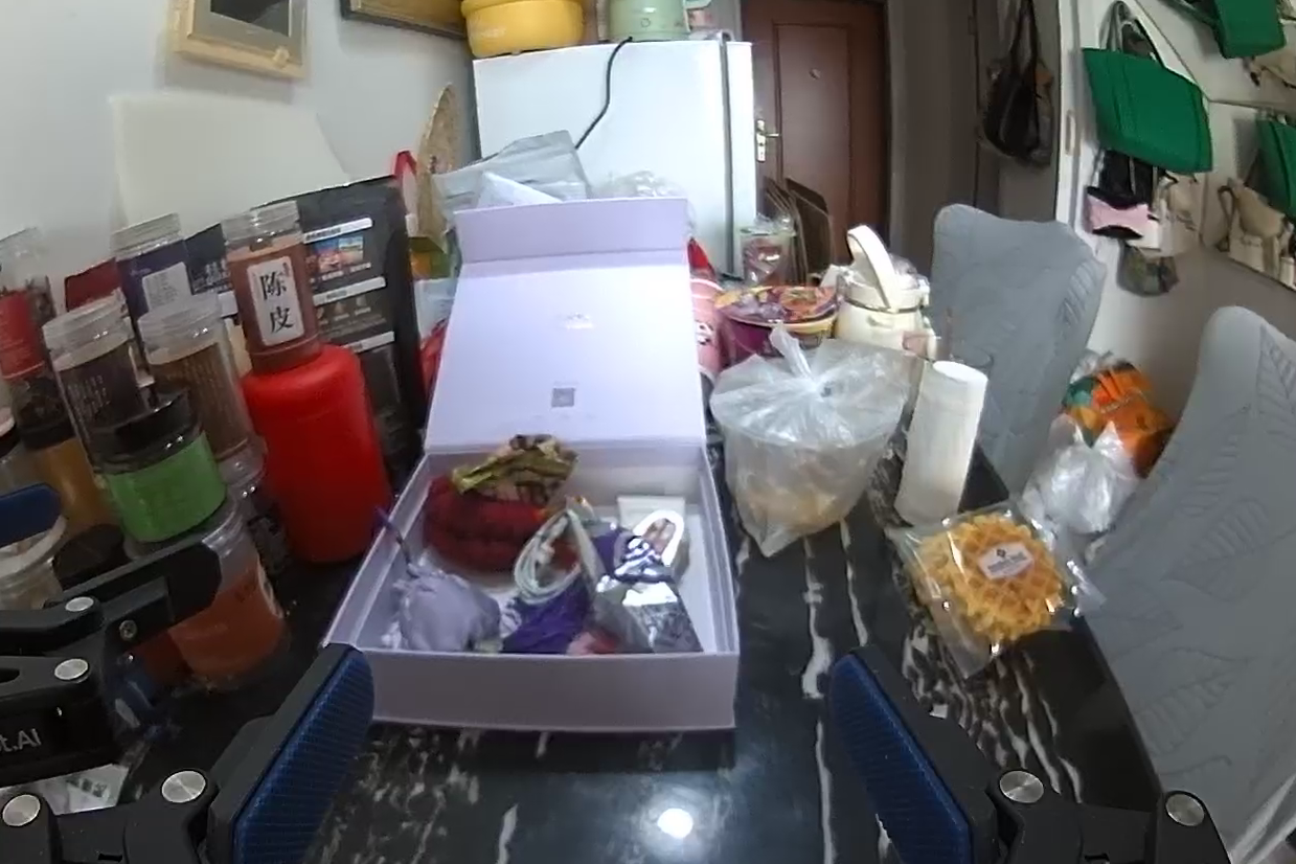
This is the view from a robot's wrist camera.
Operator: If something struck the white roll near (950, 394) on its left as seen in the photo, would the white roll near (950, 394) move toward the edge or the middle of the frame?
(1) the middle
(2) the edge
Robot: 2
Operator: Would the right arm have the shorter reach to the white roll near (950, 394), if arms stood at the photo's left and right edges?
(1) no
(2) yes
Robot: 2
